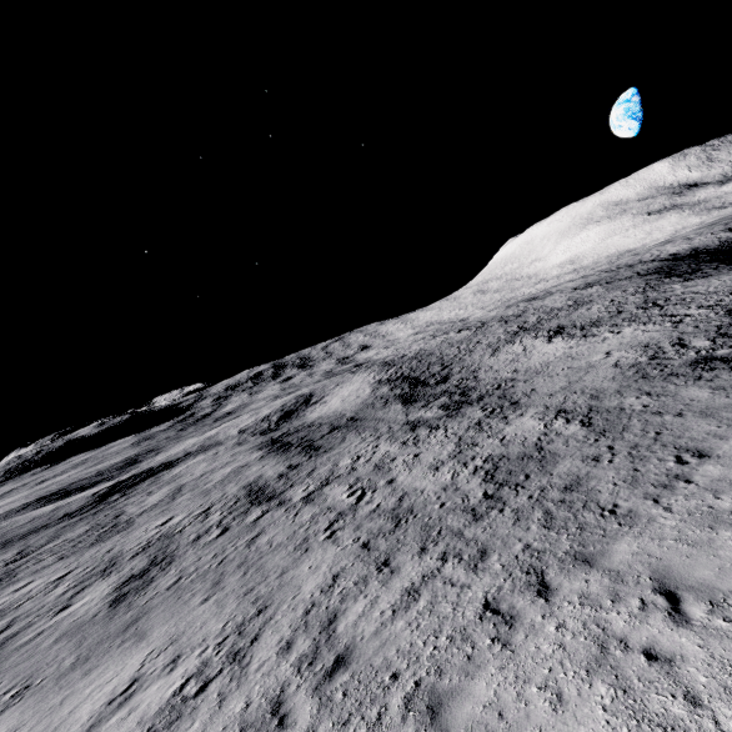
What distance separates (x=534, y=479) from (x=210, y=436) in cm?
6049

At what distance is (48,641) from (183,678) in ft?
32.6

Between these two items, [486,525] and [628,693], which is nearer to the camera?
[628,693]

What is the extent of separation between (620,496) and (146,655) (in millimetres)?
13481

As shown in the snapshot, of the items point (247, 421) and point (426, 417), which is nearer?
point (426, 417)

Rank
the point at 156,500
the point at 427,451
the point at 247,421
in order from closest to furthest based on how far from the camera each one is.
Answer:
the point at 427,451 → the point at 156,500 → the point at 247,421

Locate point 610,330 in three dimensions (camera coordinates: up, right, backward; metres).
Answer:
(3.44, 23.76, -39.05)

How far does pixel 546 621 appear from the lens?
683 cm

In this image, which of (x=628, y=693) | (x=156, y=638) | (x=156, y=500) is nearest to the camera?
(x=628, y=693)

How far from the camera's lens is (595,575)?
297 inches

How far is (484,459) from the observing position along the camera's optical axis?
17225mm

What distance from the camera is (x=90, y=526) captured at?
3251 centimetres

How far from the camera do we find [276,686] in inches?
314

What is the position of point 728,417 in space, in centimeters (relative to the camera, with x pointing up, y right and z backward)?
(-167, 1164, -1300)

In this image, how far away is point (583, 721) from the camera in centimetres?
488

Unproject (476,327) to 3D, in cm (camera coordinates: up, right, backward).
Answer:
(709, 2071, -7496)

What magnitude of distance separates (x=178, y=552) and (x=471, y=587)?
16.6 meters

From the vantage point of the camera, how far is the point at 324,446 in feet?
105

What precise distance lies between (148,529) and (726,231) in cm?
10632

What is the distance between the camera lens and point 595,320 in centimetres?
4656

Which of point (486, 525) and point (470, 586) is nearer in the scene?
point (470, 586)

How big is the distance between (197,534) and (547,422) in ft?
62.1

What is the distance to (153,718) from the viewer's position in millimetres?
8490
